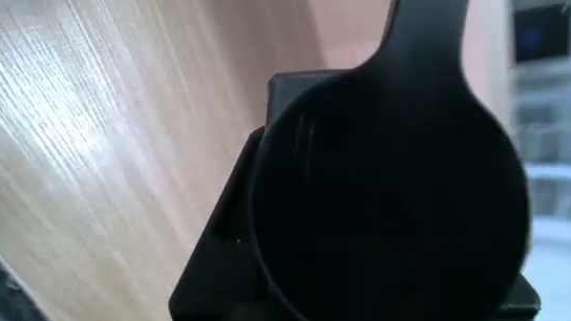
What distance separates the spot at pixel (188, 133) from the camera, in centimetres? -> 37.5
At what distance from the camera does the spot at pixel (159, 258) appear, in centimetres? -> 36.0
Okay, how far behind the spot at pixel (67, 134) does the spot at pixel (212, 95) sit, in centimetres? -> 10.4
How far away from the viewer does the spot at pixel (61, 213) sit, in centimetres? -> 29.2
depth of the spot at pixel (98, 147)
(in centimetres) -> 30.9
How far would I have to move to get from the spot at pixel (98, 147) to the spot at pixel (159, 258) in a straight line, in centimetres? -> 12.9
